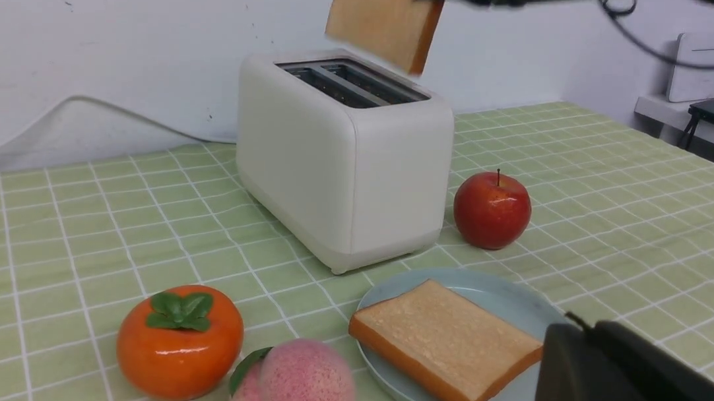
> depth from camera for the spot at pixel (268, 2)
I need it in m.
0.789 m
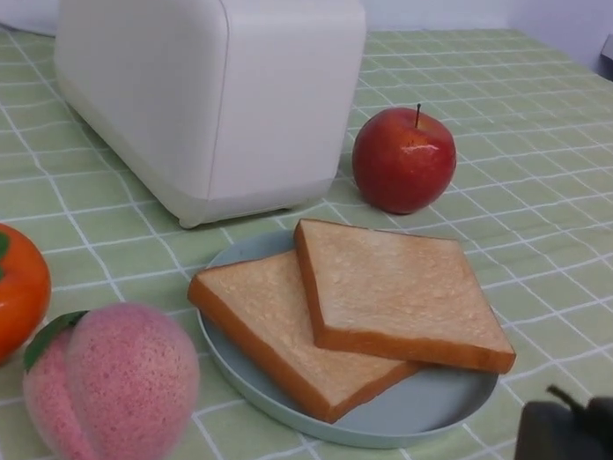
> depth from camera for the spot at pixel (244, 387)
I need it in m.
0.414 m
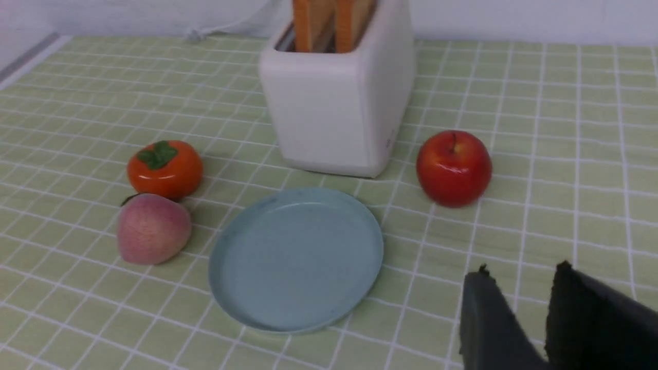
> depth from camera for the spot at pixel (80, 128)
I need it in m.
0.778 m
